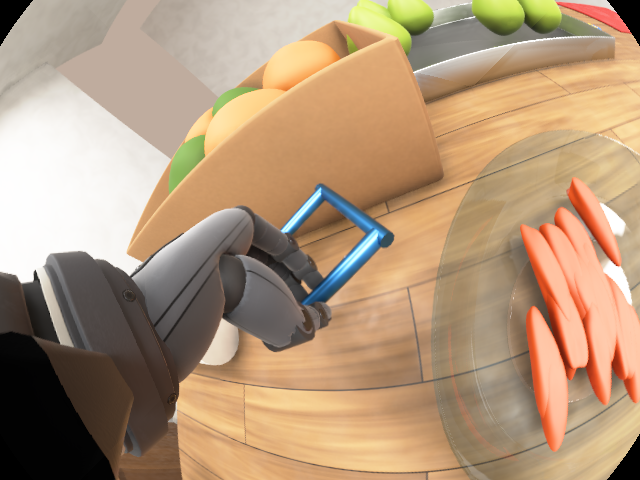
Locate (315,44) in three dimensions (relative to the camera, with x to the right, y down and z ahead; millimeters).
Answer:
(-10, -441, 374)

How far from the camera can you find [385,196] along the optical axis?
0.33 meters

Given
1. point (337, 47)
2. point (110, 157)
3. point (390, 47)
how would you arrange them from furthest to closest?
point (110, 157), point (337, 47), point (390, 47)

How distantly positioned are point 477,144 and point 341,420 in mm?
456

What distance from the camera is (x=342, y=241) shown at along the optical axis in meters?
0.35

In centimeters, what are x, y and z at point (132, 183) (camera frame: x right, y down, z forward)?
(-243.0, -73.2, 214.7)

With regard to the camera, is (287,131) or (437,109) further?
(437,109)

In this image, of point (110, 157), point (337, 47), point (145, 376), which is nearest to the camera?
point (145, 376)

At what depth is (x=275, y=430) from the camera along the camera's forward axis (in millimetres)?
256

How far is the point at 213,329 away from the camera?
0.211 ft

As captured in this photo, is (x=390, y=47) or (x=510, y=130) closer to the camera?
(x=390, y=47)

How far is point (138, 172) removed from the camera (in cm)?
225.1

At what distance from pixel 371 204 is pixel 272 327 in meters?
0.29

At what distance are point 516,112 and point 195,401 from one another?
900 millimetres

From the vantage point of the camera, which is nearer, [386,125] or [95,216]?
[386,125]

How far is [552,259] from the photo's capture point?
132mm

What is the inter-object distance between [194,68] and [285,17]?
251.5cm

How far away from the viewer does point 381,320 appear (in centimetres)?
26.4

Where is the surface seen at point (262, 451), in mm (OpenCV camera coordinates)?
(-94, 345, 244)

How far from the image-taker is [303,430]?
238mm

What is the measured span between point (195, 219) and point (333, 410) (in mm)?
366

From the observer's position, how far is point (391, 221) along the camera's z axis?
321 millimetres

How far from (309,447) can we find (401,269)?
284mm
